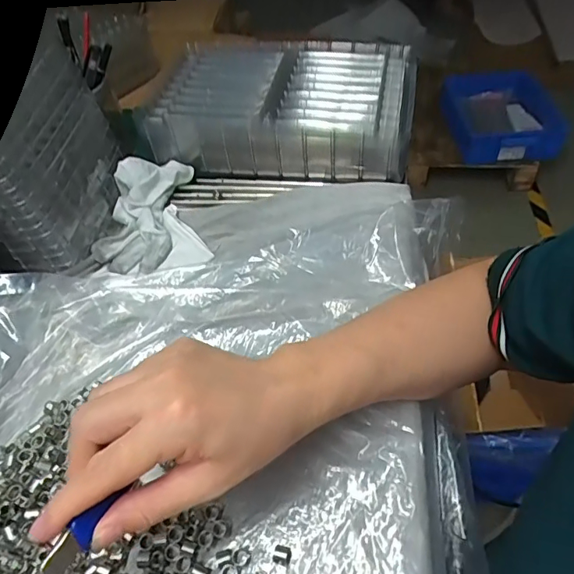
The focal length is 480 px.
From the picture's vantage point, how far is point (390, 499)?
30.2 centimetres

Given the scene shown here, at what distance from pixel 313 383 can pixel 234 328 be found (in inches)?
5.56

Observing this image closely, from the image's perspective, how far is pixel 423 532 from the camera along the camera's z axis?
28.8cm

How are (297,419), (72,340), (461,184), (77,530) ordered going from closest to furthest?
(77,530)
(297,419)
(72,340)
(461,184)

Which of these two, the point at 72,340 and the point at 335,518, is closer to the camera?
the point at 335,518

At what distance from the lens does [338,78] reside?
542mm

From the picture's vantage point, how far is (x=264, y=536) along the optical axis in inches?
11.70

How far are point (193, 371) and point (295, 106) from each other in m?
0.349

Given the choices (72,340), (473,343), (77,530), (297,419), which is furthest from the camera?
(72,340)

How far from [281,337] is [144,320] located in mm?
116

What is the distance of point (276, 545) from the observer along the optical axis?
0.292 meters

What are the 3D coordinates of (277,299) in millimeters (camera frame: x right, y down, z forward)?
(-8, 10, 405)

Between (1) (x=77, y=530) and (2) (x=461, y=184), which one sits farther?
(2) (x=461, y=184)

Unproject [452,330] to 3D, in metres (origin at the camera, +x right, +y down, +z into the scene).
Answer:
(0.111, 0.029, 0.320)

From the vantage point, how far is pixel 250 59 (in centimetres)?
57.0

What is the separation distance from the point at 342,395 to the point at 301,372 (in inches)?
1.20

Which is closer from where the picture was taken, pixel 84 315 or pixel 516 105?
pixel 84 315

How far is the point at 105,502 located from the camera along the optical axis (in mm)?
219

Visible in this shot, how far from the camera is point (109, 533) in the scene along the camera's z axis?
8.61 inches

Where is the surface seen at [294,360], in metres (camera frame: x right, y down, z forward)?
(0.004, 0.043, 0.278)

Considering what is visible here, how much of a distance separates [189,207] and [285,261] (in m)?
0.142

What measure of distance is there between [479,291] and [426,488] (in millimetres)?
140

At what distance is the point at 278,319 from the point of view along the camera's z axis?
0.401m
